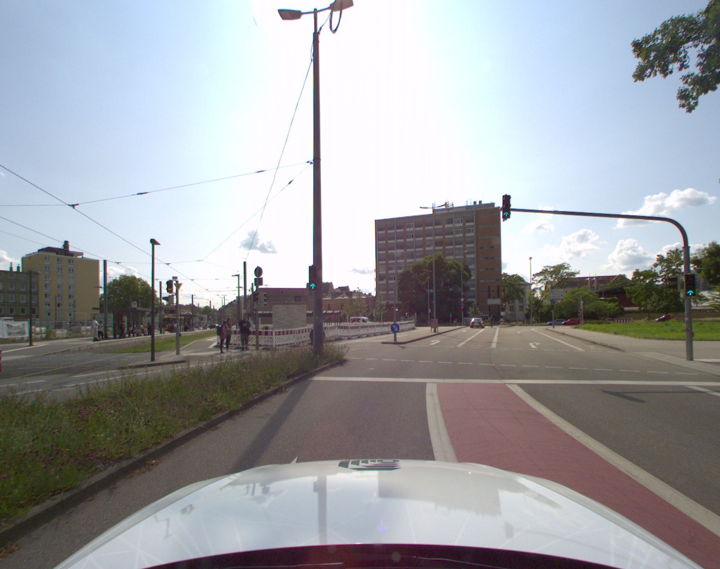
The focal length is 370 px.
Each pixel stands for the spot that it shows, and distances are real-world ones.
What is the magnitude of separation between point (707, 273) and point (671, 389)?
48467 mm

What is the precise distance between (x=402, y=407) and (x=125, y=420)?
4046 mm

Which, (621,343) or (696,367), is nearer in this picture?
(696,367)

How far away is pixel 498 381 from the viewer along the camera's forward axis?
29.4 ft

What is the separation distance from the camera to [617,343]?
67.2 ft

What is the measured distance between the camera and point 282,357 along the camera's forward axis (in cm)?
882

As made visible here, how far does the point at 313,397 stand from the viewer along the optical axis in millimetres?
7004

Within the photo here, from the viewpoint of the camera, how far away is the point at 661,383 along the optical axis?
8600 mm

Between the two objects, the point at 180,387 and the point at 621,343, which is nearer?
the point at 180,387

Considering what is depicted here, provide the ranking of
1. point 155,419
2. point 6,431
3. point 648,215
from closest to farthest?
1. point 6,431
2. point 155,419
3. point 648,215

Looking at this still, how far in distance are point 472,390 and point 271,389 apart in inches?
165

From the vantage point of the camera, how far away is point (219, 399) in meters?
5.98

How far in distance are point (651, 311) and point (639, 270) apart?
8765 millimetres

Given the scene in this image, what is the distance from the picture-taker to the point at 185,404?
18.9 ft

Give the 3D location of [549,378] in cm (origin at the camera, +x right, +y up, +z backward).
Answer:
(492, -240, -940)

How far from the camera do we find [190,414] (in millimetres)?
4980

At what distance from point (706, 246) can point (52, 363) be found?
60.6 metres

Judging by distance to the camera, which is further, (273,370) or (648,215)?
(648,215)

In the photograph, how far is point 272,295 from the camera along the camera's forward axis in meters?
67.3

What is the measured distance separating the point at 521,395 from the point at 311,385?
14.6ft

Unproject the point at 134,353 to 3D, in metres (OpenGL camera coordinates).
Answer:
(-12.03, -3.67, -19.70)

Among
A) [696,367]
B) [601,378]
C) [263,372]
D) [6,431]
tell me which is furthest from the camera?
[696,367]

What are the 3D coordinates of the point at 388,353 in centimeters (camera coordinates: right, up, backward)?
(121, -298, -1583)
